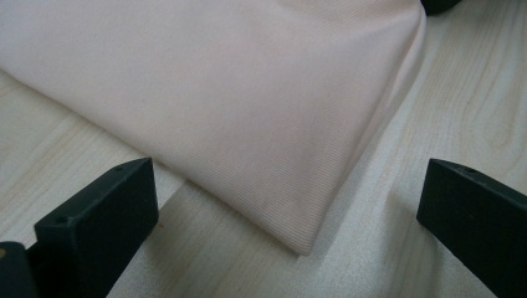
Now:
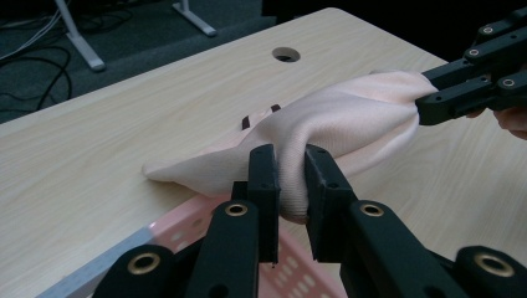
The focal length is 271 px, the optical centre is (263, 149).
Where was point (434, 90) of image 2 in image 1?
moved
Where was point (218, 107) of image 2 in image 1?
out of view
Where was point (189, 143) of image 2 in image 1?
out of view
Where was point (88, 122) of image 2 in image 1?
out of view
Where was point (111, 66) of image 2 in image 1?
out of view
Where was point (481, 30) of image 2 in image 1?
moved
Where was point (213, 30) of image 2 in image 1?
out of view
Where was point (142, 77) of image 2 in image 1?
out of view
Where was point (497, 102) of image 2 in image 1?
moved
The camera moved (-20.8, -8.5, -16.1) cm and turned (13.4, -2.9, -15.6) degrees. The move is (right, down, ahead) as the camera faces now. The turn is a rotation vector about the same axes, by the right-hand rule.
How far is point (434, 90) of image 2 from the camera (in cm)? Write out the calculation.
Match in image 1: it moved, so can't triangulate
Depth by eye ≈ 16.5 cm
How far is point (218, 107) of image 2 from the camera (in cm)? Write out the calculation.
Match in image 1: out of view, so can't triangulate
Depth by eye ≈ 37.0 cm
